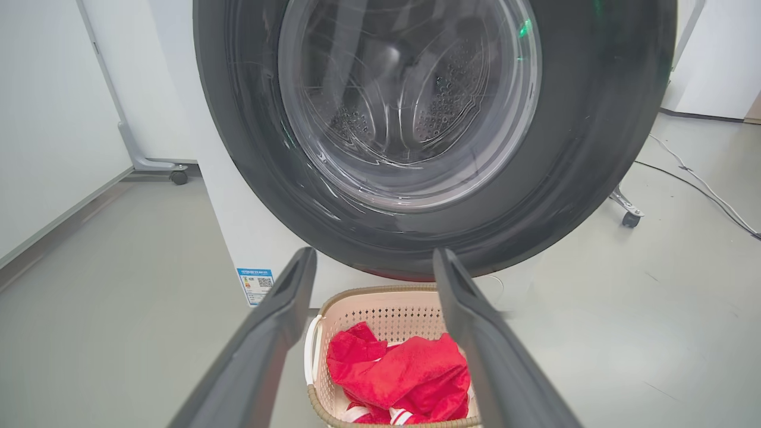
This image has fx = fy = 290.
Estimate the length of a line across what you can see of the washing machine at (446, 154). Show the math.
Real span ≈ 52.5 cm
Edge pixels: (197, 154), (636, 154)
Apparent span = 636 - 197 = 439 px
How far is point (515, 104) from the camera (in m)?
0.369
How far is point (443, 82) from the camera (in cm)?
39.0
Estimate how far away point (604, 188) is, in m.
0.285
